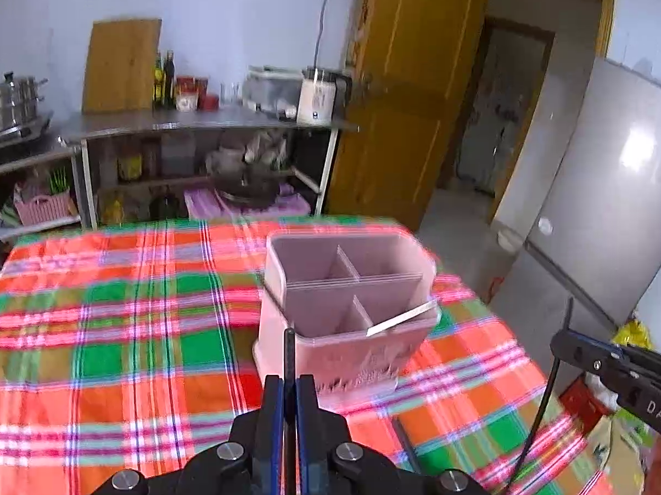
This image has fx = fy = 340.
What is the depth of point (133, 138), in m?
1.252
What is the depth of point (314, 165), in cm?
155.9
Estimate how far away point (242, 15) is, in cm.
115.6
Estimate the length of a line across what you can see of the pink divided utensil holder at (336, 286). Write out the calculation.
Physical size ≈ 16.8 cm
Edges: (346, 233), (346, 402)
Apparent size = 402 − 233 = 169 px
